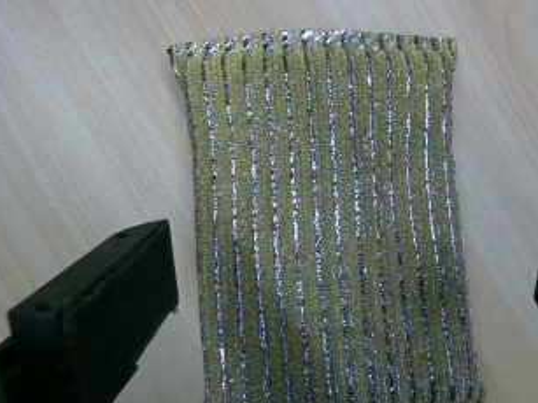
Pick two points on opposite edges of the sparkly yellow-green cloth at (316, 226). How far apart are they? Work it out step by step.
Real size ≈ 9.1 cm
Edge pixels: (197, 236), (456, 215)
Size in pixels = √((456 − 197)² + (236 − 215)²) = 260 px
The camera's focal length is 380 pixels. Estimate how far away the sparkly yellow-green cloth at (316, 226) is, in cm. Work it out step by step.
Depth = focal length × real size / size in pixels = 380 × 9.1 / 260 = 13.3 cm
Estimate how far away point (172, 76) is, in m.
0.135
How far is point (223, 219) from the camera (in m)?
0.129
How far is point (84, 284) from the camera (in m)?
0.063
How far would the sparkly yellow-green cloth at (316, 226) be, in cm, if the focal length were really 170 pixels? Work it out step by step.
Depth = focal length × real size / size in pixels = 170 × 9.1 / 260 = 6.0 cm
